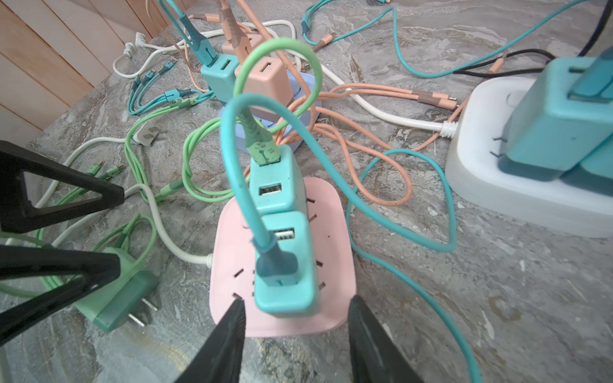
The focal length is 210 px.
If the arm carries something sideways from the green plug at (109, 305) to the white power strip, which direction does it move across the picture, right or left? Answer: Right.
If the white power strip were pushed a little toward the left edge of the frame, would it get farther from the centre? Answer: No.
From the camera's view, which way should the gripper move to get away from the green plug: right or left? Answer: Right.
